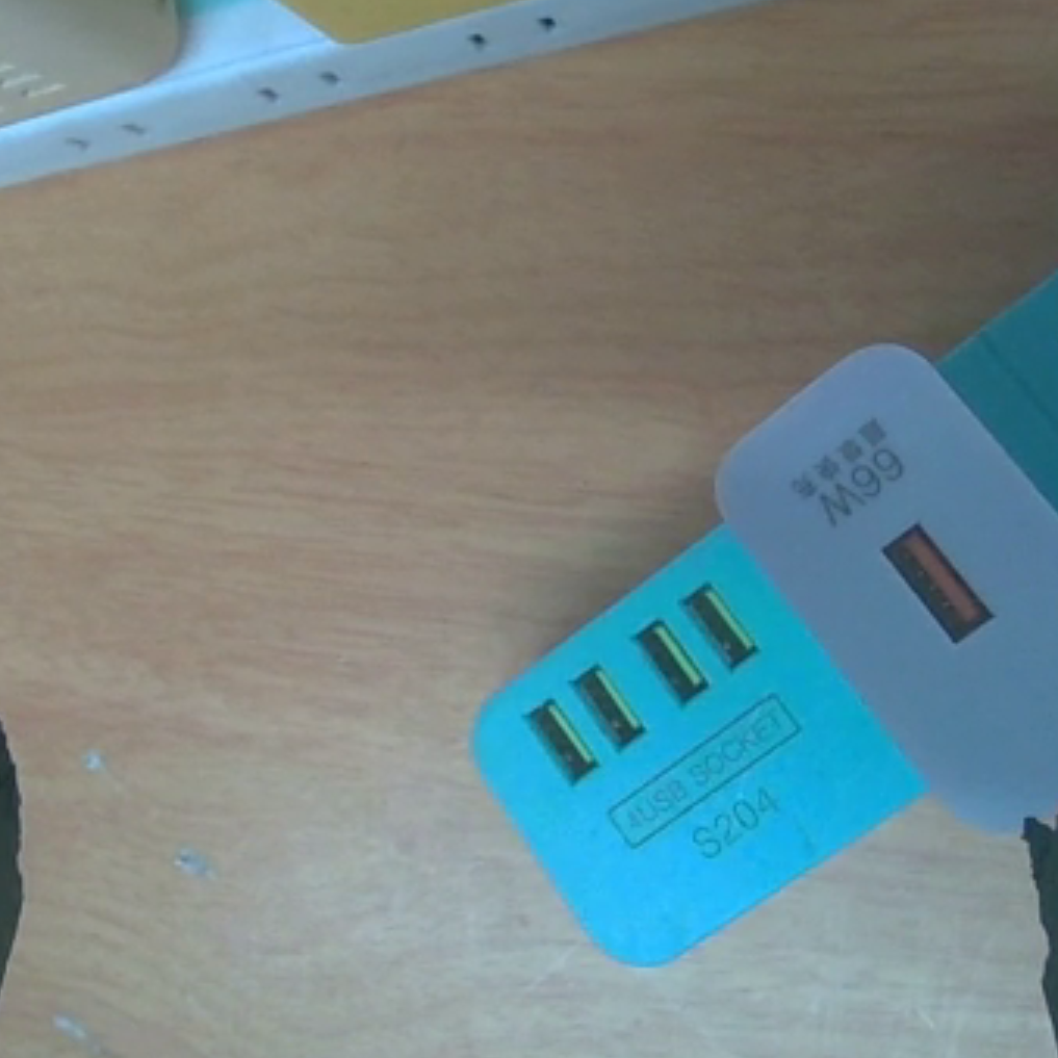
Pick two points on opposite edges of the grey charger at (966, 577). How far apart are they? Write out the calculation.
Real span ≈ 2.8 cm
Opposite edges: (843, 672), (1053, 510)
Apparent span = √((1053 − 843)² + (672 − 510)²) = 265 px
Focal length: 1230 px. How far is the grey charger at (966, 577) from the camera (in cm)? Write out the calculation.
Depth = focal length × real span ÷ apparent span = 1230 × 2.8 ÷ 265 = 13.0 cm
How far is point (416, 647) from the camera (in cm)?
23.2
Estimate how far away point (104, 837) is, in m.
0.249
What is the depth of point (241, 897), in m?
0.240
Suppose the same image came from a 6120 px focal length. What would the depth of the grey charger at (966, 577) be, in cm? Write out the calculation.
Depth = focal length × real span ÷ apparent span = 6120 × 2.8 ÷ 265 = 64.7 cm
